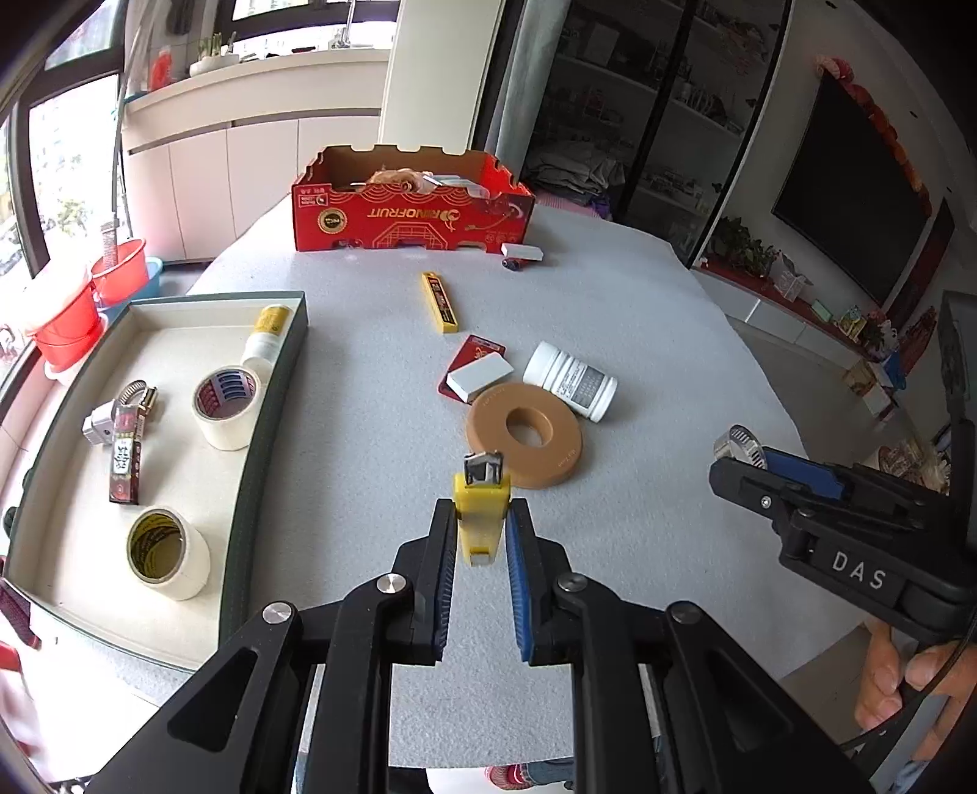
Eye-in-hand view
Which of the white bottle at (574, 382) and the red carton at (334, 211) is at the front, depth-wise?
the white bottle
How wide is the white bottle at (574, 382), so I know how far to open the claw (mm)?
33 millimetres
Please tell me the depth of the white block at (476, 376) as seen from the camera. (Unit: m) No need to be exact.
0.27 metres
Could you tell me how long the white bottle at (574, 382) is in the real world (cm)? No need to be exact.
7 centimetres
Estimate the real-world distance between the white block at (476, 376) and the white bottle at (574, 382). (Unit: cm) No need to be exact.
7 centimetres
